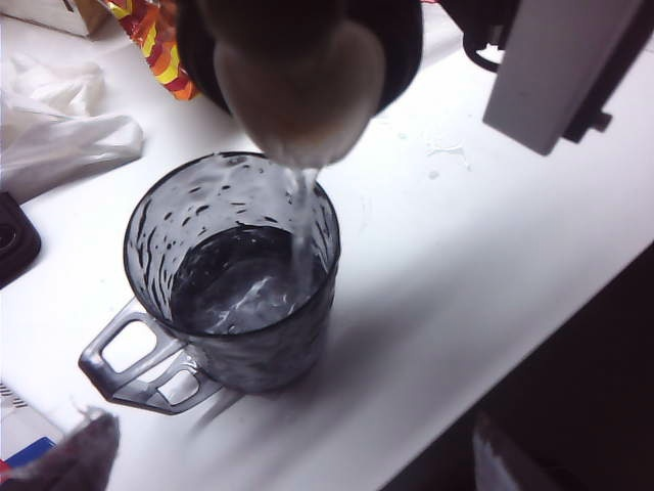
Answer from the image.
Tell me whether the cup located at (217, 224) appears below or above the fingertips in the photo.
above
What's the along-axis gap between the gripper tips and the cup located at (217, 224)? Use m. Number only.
0.125
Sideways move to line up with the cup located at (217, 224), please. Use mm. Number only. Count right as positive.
-46
